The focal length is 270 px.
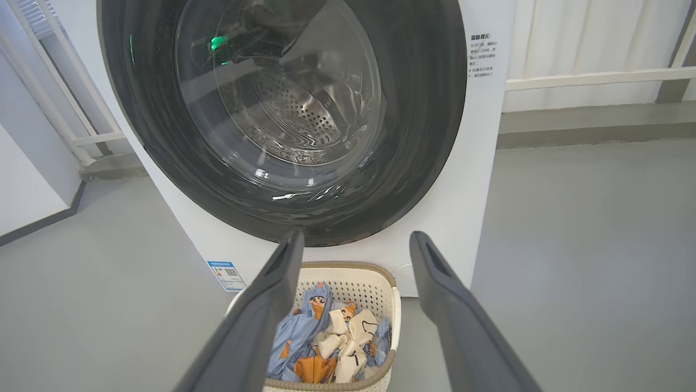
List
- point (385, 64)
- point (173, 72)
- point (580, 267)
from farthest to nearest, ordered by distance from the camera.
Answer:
point (580, 267) > point (173, 72) > point (385, 64)

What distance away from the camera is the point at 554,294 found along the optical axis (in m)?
0.54

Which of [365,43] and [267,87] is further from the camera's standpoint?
[267,87]

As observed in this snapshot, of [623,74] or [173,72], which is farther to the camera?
[623,74]

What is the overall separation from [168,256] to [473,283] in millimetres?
857

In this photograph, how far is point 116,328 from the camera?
61.9 centimetres

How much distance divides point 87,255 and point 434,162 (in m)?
1.15

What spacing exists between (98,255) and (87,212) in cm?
41.8

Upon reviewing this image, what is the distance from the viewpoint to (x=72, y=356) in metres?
0.56

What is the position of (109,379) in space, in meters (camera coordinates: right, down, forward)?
(-0.490, 0.380, 0.517)

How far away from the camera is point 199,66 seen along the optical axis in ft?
1.24

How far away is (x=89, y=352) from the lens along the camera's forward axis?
1.871ft

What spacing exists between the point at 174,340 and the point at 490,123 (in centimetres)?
74.6

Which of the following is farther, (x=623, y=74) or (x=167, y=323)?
(x=623, y=74)

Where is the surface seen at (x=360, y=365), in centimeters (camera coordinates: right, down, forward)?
(2.1, 25.8, 40.0)

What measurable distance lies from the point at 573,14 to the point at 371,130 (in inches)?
41.37

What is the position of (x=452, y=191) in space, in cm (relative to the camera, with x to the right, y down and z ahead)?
(15.8, -0.5, 40.0)

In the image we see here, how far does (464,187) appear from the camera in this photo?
1.289 ft

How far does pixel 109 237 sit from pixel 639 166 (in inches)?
73.20

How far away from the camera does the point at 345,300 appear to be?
0.55m

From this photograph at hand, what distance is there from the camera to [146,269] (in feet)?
2.54

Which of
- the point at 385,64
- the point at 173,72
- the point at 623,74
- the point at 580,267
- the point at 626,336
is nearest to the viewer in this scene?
the point at 385,64

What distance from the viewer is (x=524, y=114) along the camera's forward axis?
115.1 cm
